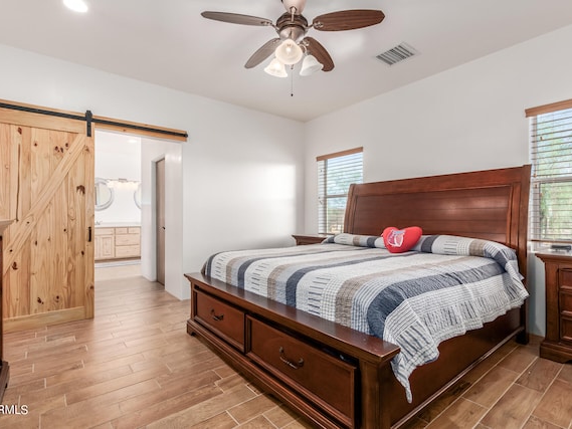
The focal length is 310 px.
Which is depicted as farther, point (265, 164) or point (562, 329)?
point (265, 164)

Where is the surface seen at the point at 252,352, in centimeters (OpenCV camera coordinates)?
(-23, 95, 213)

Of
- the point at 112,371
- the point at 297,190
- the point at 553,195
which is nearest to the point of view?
the point at 112,371

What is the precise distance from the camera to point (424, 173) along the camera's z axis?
3.81 metres

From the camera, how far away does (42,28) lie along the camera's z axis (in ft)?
8.88

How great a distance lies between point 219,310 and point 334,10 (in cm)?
258

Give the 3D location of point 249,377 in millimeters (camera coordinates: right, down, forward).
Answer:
(-252, 1126, 2131)

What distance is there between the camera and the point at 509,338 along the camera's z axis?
2.59 meters

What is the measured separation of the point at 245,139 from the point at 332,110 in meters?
1.45

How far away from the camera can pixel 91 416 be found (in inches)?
67.6

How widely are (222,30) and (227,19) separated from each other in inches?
30.3

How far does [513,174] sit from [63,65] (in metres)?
4.70

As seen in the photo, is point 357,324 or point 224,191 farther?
point 224,191

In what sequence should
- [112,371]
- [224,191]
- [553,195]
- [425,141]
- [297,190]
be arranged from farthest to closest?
[297,190], [224,191], [425,141], [553,195], [112,371]

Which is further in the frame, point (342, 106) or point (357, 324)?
point (342, 106)

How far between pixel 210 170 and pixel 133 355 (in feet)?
8.51

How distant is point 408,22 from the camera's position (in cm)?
266

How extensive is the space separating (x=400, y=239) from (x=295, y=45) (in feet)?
6.59

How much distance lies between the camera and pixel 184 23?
265cm

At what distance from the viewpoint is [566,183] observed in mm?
2818

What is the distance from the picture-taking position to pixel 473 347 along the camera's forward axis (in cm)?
210

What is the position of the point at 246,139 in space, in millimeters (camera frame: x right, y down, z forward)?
(-609, -1161, 4754)

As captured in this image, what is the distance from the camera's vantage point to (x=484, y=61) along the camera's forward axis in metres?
3.29
